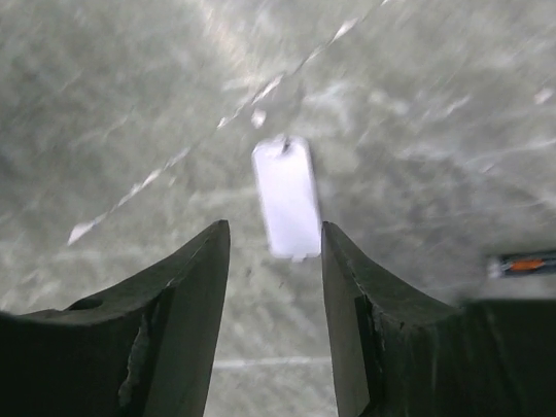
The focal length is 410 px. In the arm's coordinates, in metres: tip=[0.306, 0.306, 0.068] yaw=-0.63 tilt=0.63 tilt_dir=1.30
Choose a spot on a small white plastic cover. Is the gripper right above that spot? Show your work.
Small white plastic cover: at (281, 160)
Where the gripper would land: (305, 188)
Offset right in the picture ≈ -0.011 m
Offset up in the picture ≈ 0.014 m
Picture right, in the arm's axes = (cos(yaw), sin(yaw)) = (cos(-0.63), sin(-0.63)) = (0.808, -0.589)
Picture up, in the arm's axes = (-sin(yaw), cos(yaw)) = (0.589, 0.808)
Move = offset right × picture right + offset up × picture up = -0.011 × (0.808, -0.589) + 0.014 × (0.589, 0.808) = (-0.001, 0.018) m
New position = tip + move = (0.306, 0.306) + (-0.001, 0.018) = (0.305, 0.324) m
Distance to move = √((-0.001)² + 0.018²) = 0.018 m
Lined up (within 0.02 m)? 0.018 < 0.02, so yes
